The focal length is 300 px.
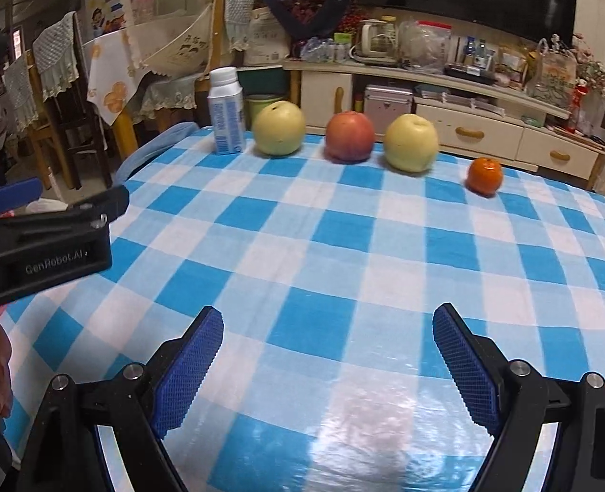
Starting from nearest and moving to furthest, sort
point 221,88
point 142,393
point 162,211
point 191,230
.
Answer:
point 142,393
point 191,230
point 162,211
point 221,88

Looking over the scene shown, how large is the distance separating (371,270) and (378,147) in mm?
268

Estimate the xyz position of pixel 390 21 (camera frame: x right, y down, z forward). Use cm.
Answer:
(41.5, -112.8, 112.2)

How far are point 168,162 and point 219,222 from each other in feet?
0.699

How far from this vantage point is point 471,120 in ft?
3.645

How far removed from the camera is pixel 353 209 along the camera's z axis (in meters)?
0.325

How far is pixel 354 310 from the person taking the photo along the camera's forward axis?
227 millimetres

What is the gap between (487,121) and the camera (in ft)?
3.559

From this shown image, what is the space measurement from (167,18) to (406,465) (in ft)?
5.571

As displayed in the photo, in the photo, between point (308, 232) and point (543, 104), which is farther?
point (543, 104)

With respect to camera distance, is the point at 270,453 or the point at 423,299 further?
the point at 423,299

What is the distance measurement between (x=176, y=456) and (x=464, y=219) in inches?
14.06

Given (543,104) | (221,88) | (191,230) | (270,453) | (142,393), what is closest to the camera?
(142,393)

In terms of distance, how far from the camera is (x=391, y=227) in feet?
0.983

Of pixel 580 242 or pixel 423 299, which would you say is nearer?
pixel 423 299

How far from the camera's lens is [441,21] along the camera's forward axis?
1053mm

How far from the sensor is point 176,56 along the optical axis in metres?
1.059

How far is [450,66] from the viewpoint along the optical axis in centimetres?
108.2

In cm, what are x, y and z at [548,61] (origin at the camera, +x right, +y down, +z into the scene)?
(114.8, -87.2, 81.0)

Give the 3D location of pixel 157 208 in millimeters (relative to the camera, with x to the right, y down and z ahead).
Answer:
(-186, -45, 343)

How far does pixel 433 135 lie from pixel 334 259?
0.225m

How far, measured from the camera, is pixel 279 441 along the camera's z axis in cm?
15.5

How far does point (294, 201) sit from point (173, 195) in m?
0.166
